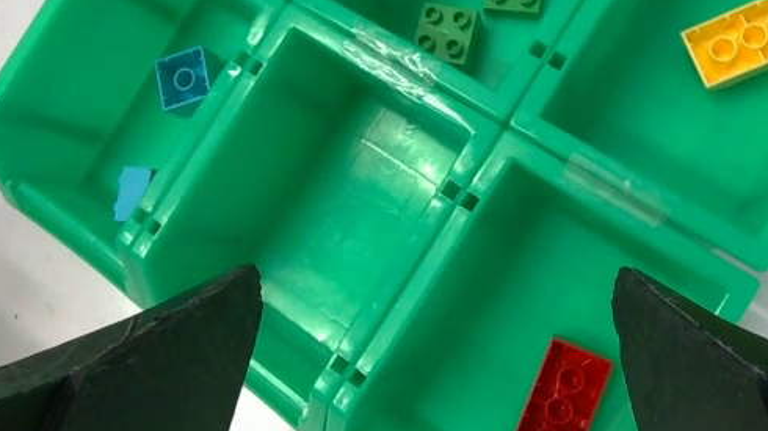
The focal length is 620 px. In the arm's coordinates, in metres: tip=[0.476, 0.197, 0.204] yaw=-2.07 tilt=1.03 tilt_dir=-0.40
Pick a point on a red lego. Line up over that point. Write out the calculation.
Red lego: pixel (560, 406)
Going straight down, the gripper lands at: (511, 291)
Offset right in the picture ≈ 0.025 m
Offset up in the picture ≈ -0.057 m
Picture right, in the arm's axes = (cos(yaw), sin(yaw)) = (cos(-2.07), sin(-2.07)) = (-0.479, -0.878)
Picture up, in the arm's axes = (-sin(yaw), cos(yaw)) = (0.878, -0.479)
Move = offset right * picture right + offset up * picture up = 0.025 * (-0.479, -0.878) + (-0.057) * (0.878, -0.479) = (-0.062, 0.005) m
Target = tip + move = (0.476, 0.197) + (-0.062, 0.005) = (0.414, 0.202) m
Length of the move = sqrt((-0.062)^2 + 0.005^2) = 0.062 m
Lined up before moving (within 0.02 m)? 0.062 >= 0.02, so no
